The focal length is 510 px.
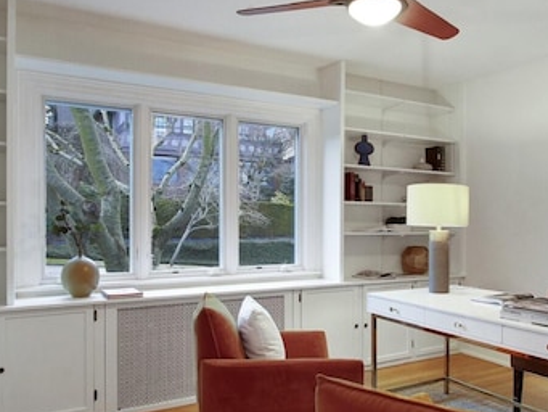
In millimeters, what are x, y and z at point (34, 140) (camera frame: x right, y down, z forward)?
(-1577, -429, 3592)

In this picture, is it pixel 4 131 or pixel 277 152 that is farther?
pixel 277 152

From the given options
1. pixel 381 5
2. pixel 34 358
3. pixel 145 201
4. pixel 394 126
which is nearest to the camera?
pixel 381 5

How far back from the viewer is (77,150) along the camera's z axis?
3.77 m

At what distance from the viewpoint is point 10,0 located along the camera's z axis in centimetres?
313

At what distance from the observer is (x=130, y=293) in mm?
3456

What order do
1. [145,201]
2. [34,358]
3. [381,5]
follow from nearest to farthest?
[381,5], [34,358], [145,201]

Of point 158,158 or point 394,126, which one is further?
point 394,126

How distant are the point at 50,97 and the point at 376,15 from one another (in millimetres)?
2464

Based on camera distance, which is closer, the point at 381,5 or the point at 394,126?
the point at 381,5

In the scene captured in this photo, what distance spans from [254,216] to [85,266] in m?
1.43

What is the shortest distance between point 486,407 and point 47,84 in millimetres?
3664

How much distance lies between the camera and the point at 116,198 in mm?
3873

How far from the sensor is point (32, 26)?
344 cm

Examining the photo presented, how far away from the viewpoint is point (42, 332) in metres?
3.16

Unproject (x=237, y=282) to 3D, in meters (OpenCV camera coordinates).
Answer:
(-0.28, 0.62, 4.14)

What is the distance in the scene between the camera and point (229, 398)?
226 cm

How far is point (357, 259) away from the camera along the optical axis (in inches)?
180

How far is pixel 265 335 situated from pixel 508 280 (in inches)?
106

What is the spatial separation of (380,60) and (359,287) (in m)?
1.88

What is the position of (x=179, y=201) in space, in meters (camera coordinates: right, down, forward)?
(-0.73, -0.03, 4.08)

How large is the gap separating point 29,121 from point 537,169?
149 inches

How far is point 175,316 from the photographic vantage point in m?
3.49
